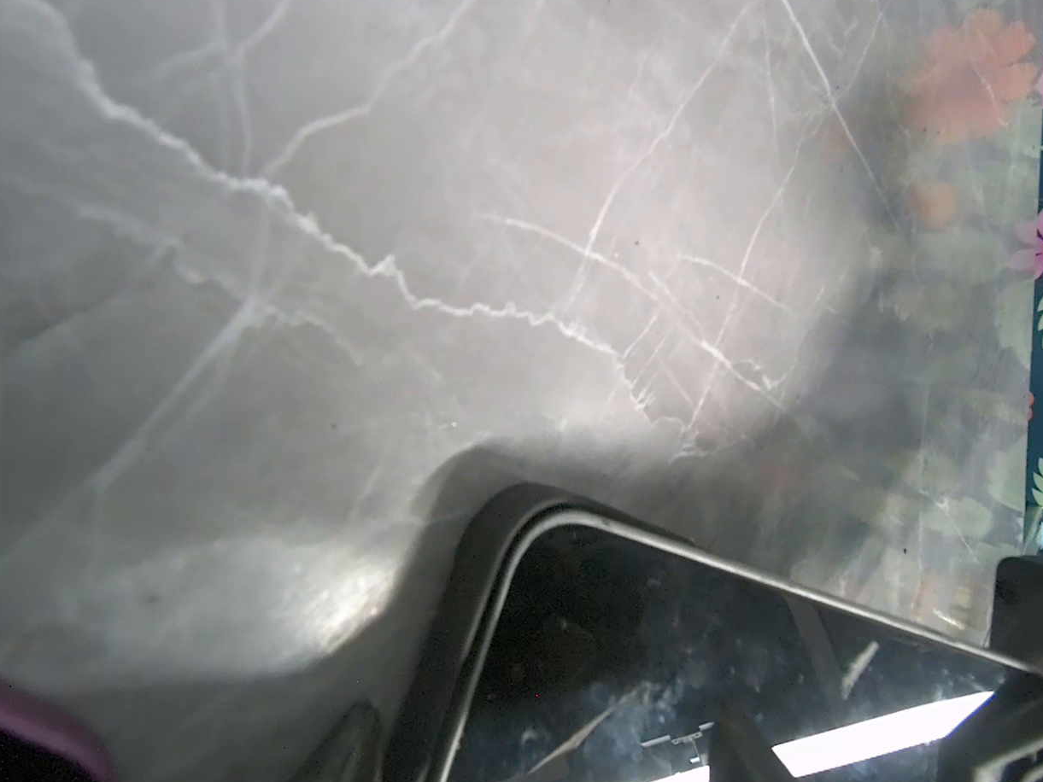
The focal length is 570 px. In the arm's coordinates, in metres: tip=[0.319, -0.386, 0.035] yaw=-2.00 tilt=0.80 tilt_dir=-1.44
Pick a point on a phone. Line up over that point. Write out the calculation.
Phone: pixel (624, 630)
Where the gripper would land: (520, 720)
Error right in the picture ≈ 0.023 m
Error up in the picture ≈ 0.009 m
Picture right, in the arm's axes = (cos(yaw), sin(yaw)) = (cos(-2.00), sin(-2.00)) = (-0.416, -0.909)
Picture up, in the arm's axes = (-sin(yaw), cos(yaw)) = (0.909, -0.416)
Move = error right × picture right + error up × picture up = 0.023 × (-0.416, -0.909) + 0.009 × (0.909, -0.416) = (-0.001, -0.025) m
Target = tip + move = (0.319, -0.386) + (-0.001, -0.025) = (0.318, -0.411) m
Distance to move = √((-0.001)² + (-0.025)²) = 0.025 m
Lined up already (within 0.02 m)? 0.025 ≥ 0.02, so no
